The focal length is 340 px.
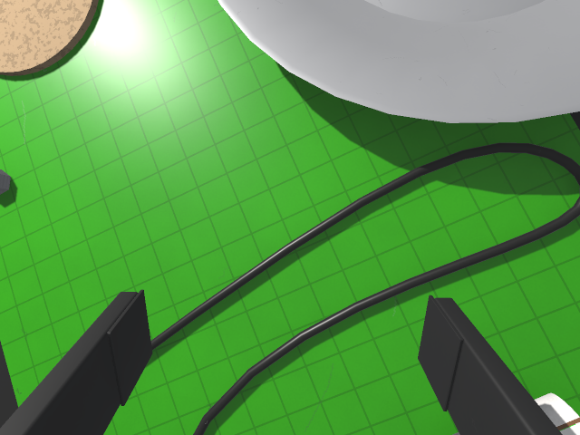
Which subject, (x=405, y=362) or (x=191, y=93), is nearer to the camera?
(x=405, y=362)

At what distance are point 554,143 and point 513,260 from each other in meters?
0.05

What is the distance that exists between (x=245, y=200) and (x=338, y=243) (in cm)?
5.0

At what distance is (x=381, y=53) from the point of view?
0.496 feet

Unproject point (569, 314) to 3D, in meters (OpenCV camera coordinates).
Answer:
(0.116, 0.040, 0.141)

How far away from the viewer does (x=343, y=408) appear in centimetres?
15.0

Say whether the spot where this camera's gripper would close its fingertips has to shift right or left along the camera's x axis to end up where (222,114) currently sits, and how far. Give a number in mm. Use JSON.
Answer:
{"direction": "left", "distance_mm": 33}

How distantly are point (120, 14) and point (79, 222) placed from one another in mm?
118

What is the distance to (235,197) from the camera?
168 millimetres

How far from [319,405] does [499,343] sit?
0.269 ft

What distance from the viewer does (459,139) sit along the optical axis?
155 millimetres

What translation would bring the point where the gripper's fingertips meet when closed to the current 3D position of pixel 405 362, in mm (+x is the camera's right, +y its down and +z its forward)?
(52, 30, 43)

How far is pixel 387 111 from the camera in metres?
0.14

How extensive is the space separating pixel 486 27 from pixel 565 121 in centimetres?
5.5

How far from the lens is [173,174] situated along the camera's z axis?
17.4 centimetres

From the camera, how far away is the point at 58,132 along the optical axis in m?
0.19

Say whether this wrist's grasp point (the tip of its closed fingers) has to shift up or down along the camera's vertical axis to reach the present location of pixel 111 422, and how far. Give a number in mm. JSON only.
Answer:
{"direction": "down", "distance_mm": 67}

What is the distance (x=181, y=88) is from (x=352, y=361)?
0.16m

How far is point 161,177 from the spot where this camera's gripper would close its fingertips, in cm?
10.9

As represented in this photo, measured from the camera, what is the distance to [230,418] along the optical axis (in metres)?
0.16

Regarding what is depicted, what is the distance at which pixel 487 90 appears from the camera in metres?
0.14

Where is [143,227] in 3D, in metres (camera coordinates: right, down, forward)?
(-0.075, 0.005, 0.174)

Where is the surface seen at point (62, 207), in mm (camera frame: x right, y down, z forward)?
(-122, -6, 182)

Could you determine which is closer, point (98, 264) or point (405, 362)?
point (405, 362)
